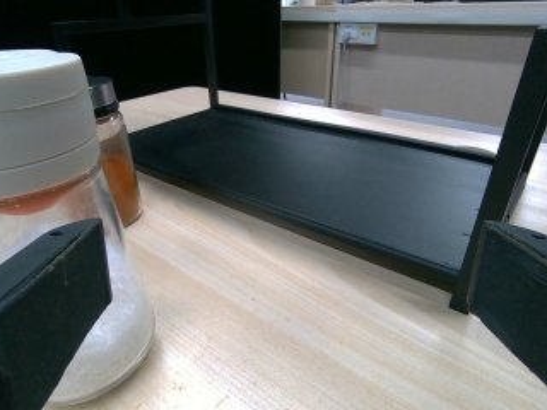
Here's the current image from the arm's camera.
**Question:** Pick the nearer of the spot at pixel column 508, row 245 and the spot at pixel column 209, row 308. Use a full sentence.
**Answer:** In this photo, of the spot at pixel column 508, row 245 and the spot at pixel column 209, row 308, the one closer to the camera is the spot at pixel column 508, row 245.

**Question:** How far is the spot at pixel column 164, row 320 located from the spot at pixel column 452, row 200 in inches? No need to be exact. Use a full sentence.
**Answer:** The Euclidean distance from the spot at pixel column 164, row 320 to the spot at pixel column 452, row 200 measures 9 inches.

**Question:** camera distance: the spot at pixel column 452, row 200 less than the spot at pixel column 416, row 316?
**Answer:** No

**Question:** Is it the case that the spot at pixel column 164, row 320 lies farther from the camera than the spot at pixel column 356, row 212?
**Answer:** No

